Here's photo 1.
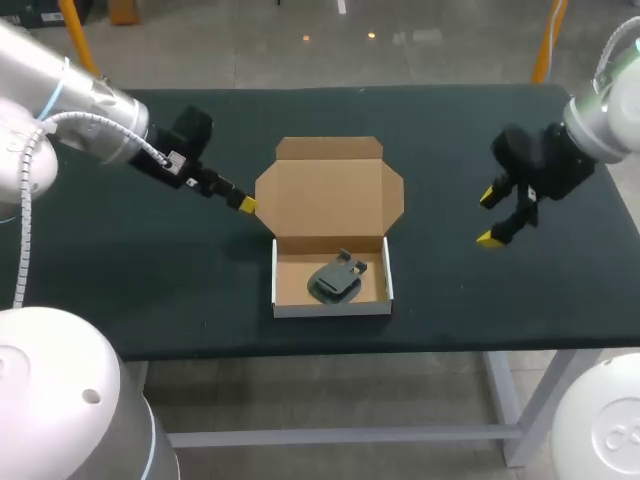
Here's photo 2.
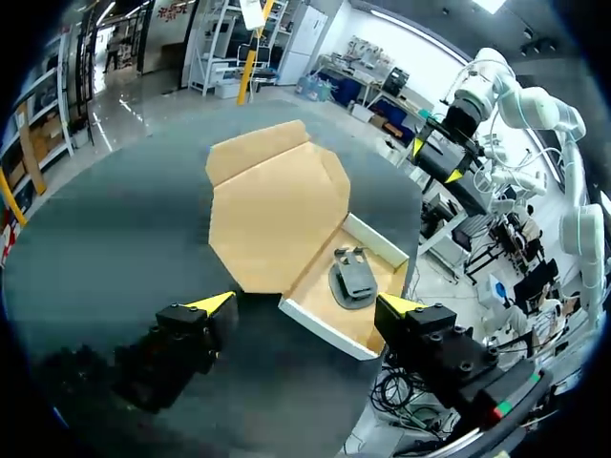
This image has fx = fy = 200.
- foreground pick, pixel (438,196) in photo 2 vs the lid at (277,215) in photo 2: The lid at (277,215) in photo 2.
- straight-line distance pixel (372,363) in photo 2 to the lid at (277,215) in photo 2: 24.8 cm.
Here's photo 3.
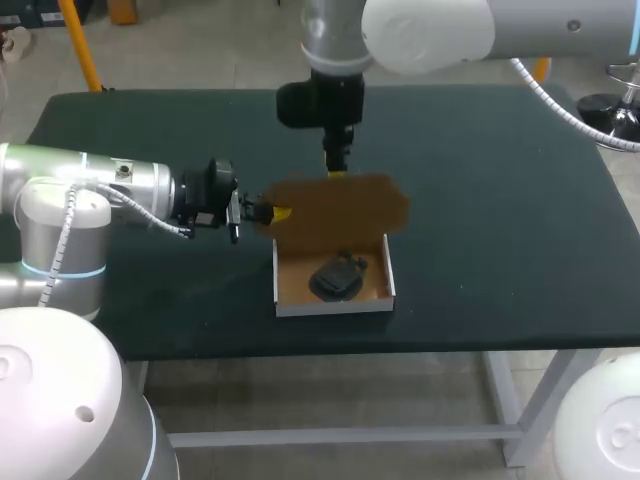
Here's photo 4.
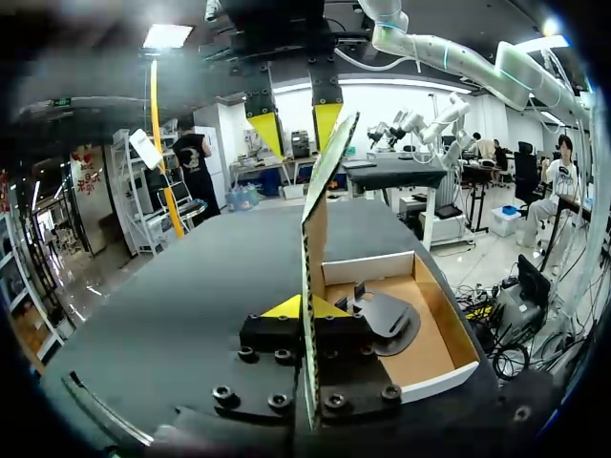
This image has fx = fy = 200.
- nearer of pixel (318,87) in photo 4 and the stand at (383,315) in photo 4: Pixel (318,87) in photo 4.
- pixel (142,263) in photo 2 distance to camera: 20.5 cm.
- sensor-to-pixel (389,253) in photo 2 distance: 34.0 cm.
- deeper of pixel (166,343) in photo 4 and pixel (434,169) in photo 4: Pixel (434,169) in photo 4.
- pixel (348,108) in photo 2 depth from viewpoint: 377.7 cm.
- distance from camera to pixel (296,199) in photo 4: 405.4 cm.
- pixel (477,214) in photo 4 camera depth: 198.7 cm.
